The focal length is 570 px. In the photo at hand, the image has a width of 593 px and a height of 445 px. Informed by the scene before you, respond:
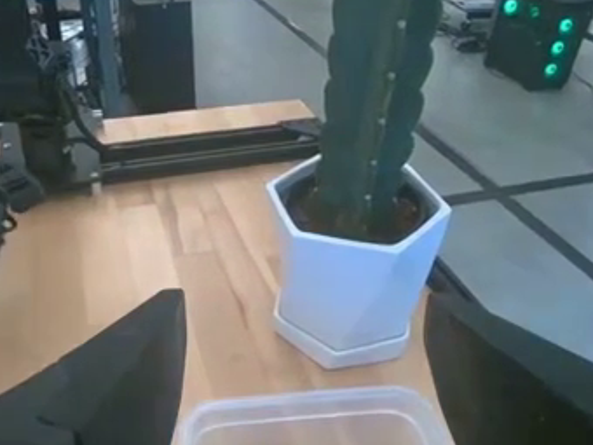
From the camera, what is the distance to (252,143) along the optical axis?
774 millimetres

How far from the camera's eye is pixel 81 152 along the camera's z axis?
0.70 metres

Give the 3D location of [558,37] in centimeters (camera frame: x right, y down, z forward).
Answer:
(142.1, -100.5, 323.4)

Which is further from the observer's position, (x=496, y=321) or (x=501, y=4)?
(x=501, y=4)

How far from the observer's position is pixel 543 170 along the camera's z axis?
2.62 m

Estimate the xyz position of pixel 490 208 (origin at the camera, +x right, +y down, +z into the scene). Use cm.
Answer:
(76.5, -5.4, 232.4)

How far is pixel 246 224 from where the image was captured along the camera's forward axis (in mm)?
643

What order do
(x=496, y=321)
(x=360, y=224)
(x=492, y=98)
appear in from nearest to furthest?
(x=496, y=321) < (x=360, y=224) < (x=492, y=98)

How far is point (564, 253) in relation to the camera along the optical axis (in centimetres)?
210.0

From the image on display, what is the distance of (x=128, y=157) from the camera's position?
72.2cm

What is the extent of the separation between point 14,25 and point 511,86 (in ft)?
10.80

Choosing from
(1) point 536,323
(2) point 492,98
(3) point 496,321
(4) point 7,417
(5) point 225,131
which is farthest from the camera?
(2) point 492,98

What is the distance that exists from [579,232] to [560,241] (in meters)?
0.11

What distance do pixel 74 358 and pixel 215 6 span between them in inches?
185.14

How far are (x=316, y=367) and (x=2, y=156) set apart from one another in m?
0.47

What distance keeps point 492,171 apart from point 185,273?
2.24 metres

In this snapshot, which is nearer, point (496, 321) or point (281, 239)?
point (496, 321)

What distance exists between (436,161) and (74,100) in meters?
2.17

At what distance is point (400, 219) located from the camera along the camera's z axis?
0.43 meters

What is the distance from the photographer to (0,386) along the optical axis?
43.4 cm

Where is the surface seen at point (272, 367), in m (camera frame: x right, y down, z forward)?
(-0.020, 0.122, 0.474)

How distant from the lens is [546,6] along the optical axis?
3.25 meters
